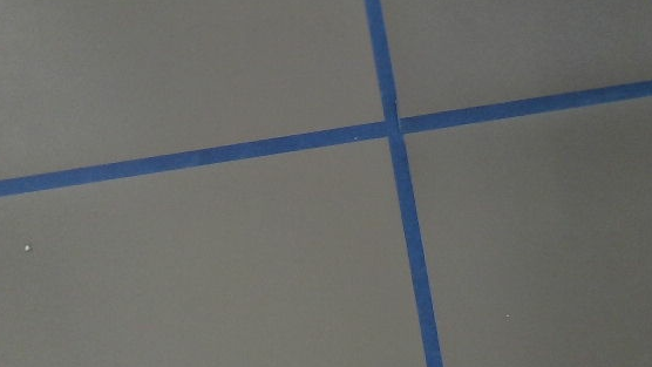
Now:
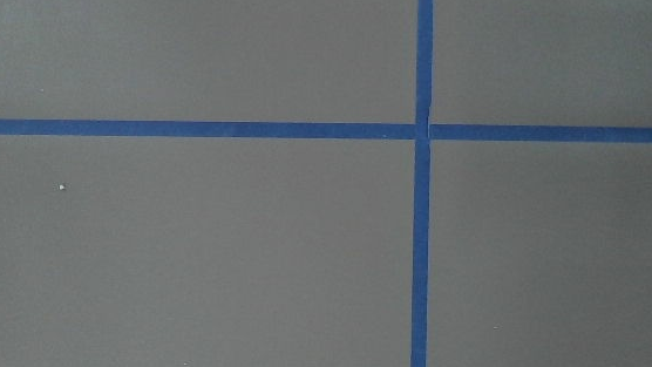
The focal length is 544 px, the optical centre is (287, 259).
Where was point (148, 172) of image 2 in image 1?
[116, 218]
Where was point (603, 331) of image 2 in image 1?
[616, 299]
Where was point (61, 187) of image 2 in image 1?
[27, 247]
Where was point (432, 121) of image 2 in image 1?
[401, 115]
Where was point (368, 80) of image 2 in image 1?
[329, 84]
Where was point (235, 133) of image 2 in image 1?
[200, 161]
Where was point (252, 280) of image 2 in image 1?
[245, 311]
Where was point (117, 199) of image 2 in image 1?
[89, 251]
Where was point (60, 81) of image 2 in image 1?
[8, 138]
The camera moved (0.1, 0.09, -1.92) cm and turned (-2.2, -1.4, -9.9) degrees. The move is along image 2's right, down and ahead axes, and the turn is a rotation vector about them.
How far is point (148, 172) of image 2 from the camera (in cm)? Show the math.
Same point in image 1: (116, 218)
Lens distortion: small
With the camera's turn undone = (116, 218) rotated by (2.2, 1.4, 9.9) degrees = (141, 170)
Disparity in x = 141 − 148 = -7 px, too small to triangulate
Depth by eye ≈ 35.5 cm
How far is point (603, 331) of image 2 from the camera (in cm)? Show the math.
Same point in image 1: (616, 299)
Lens distortion: small
With the camera's turn undone = (616, 299) rotated by (2.2, 1.4, 9.9) degrees = (623, 336)
Disparity in x = 623 − 603 = 20 px
Pixels from centre = 623 − 287 = 336 px
Depth = (focal length × move right − pixels from centre × move ahead) / disparity = (544 × 0.1 − 336 × (-1.92)) / 20 = (54.4 − (-645.12)) / 20 = 699.52 / 20 = 35.0 cm
